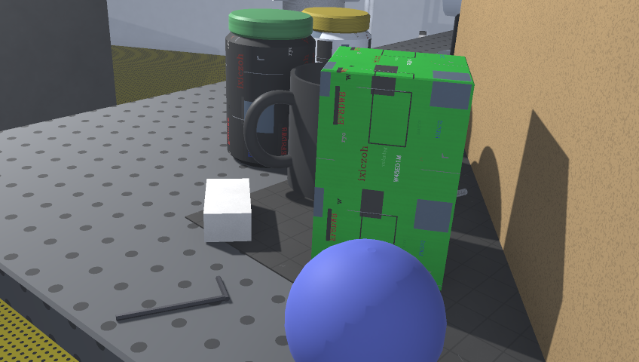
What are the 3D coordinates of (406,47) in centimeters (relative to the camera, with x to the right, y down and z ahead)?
(15.8, -24.3, 103.8)

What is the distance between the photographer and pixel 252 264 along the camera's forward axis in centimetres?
34.7

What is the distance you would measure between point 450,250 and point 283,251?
109 millimetres

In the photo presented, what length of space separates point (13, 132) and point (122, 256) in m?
0.266

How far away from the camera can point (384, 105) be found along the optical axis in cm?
29.1

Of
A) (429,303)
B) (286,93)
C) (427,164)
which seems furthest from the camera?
(286,93)

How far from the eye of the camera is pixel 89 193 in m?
0.425

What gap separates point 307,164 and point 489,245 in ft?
0.461

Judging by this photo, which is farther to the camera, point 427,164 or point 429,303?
point 427,164

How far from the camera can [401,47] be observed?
3.397 ft

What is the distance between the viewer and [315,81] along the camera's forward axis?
0.467 meters

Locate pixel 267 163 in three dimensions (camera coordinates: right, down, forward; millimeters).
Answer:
(-39, -13, 433)

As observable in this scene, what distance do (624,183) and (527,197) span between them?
0.398 feet

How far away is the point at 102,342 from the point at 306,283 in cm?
11.7

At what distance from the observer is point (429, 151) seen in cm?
29.7

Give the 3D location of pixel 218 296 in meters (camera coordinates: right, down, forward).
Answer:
(-0.055, 0.063, 0.311)

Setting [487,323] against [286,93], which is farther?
[286,93]

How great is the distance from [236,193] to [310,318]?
0.587ft

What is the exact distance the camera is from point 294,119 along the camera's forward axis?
42.5cm

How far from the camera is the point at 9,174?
1.470 ft

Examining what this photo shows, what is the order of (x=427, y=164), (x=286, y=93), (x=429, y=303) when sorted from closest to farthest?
(x=429, y=303)
(x=427, y=164)
(x=286, y=93)

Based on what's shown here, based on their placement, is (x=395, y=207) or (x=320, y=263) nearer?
(x=320, y=263)

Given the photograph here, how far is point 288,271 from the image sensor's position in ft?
1.114
